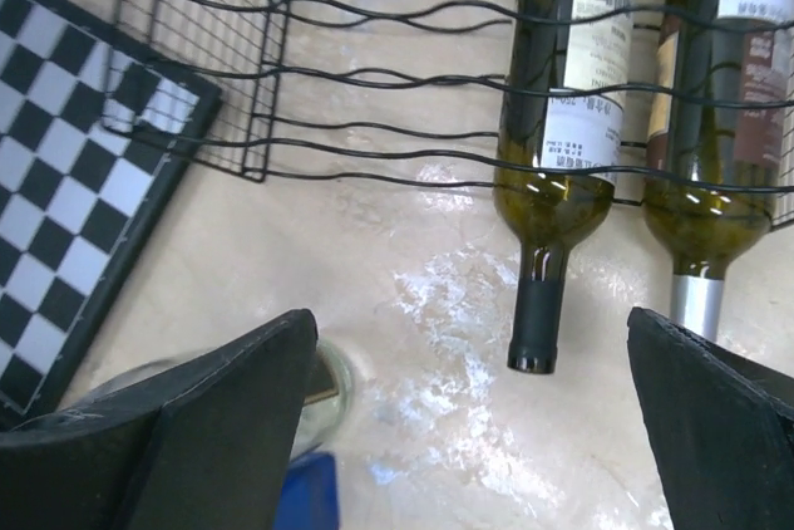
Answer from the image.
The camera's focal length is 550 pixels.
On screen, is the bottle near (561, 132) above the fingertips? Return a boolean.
true

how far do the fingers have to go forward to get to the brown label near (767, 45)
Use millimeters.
198 millimeters

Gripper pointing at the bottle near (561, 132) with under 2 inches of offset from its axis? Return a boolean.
false

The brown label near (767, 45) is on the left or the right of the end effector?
right

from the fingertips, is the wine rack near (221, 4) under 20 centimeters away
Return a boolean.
false

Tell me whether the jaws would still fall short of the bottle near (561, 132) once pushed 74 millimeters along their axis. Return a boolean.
true

